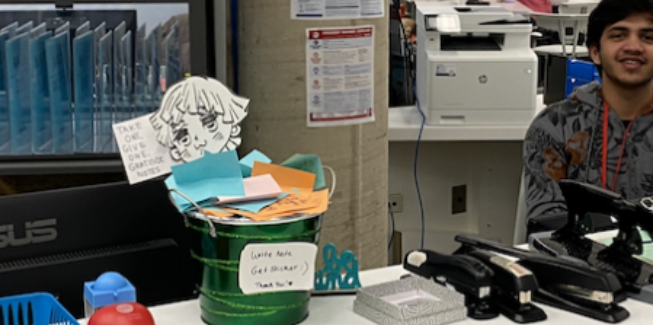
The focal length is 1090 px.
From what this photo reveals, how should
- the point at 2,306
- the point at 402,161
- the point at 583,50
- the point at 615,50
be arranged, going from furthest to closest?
the point at 583,50, the point at 402,161, the point at 615,50, the point at 2,306

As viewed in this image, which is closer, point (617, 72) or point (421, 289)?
point (421, 289)

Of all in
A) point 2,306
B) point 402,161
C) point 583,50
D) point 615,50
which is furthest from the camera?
point 583,50

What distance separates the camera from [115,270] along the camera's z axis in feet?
4.55

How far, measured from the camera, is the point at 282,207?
4.01 feet

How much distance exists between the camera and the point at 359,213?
2967mm

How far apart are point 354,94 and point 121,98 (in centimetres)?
63

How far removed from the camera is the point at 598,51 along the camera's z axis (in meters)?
2.79

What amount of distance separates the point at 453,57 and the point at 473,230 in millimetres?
818

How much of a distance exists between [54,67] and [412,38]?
194 centimetres

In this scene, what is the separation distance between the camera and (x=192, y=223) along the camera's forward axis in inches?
49.1

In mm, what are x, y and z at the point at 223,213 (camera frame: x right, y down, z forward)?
(-112, 56, 1213)

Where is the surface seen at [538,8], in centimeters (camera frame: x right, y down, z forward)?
(174, -126, 879)

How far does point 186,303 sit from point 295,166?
21 cm

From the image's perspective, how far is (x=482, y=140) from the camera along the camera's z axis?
4.00 m

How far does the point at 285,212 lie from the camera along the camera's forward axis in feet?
3.97

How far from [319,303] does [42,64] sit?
70.0 inches

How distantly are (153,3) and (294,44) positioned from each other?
0.40 m

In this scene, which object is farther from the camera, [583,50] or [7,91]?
[583,50]

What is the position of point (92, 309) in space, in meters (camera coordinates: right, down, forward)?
(-0.26, 0.16, 1.25)

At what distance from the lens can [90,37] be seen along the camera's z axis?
9.55ft

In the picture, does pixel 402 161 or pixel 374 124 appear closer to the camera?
pixel 374 124

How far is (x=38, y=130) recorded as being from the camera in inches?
116
